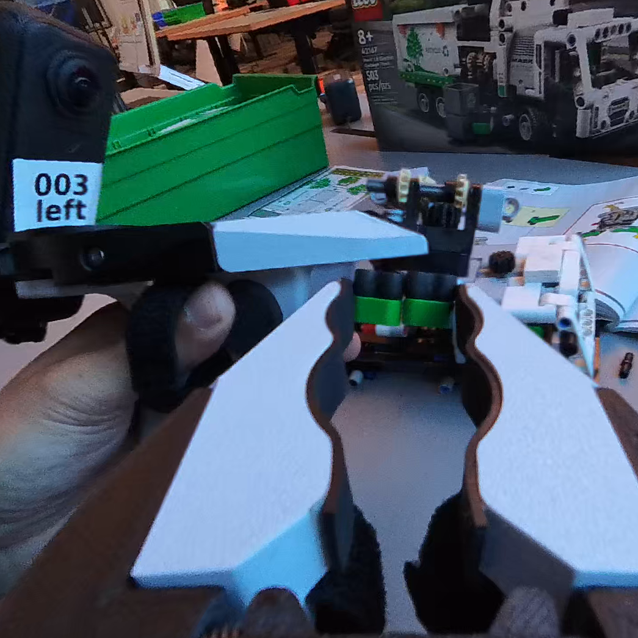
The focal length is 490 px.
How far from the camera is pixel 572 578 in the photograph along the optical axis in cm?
5.6

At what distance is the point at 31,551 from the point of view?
205mm

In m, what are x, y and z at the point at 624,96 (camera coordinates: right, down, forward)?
(0.276, -0.200, 0.404)

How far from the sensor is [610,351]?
249 millimetres

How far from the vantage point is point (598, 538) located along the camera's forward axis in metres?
0.060

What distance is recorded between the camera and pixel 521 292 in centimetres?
21.3

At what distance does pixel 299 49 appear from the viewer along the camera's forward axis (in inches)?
136.32

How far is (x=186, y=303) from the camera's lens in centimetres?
17.0

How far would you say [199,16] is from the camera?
15.039 ft

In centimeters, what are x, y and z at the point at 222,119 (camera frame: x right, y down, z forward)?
(-9.0, -20.3, 54.2)

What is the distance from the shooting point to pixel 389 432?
25.6 cm

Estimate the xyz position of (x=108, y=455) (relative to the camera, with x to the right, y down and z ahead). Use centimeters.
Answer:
(-7.4, 5.1, 19.7)

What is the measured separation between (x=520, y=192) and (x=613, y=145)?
11.0cm
